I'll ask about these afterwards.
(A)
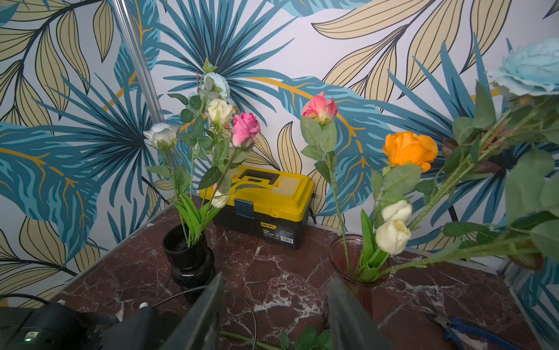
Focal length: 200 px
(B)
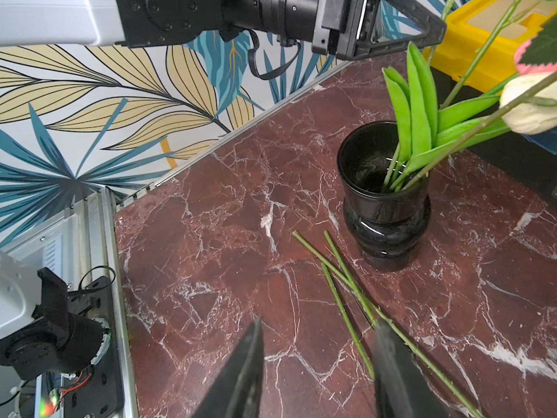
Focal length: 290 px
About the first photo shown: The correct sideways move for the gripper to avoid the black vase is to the right.
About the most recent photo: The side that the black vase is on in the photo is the right.
